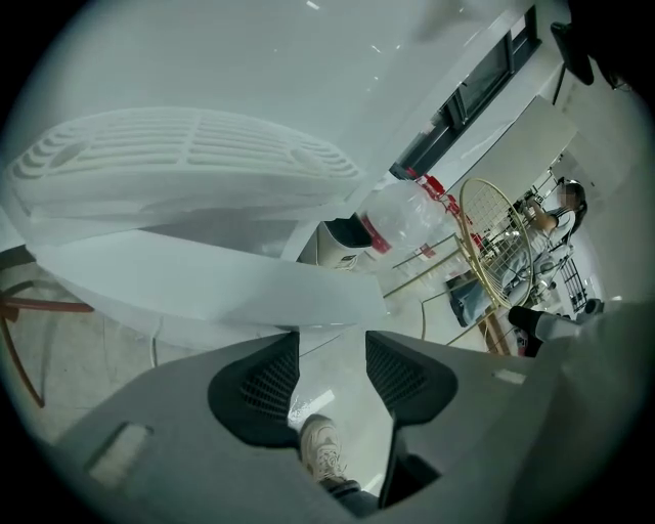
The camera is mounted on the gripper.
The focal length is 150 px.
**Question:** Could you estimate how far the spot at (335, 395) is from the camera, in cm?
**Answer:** 38.2 centimetres

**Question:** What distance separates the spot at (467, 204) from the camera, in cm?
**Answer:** 93.7 centimetres

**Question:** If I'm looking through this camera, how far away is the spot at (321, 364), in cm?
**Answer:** 42.7 centimetres

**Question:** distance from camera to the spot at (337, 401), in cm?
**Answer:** 37.3 centimetres

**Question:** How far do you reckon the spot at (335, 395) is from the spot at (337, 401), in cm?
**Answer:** 2.1 centimetres

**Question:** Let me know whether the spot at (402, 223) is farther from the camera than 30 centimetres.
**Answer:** yes

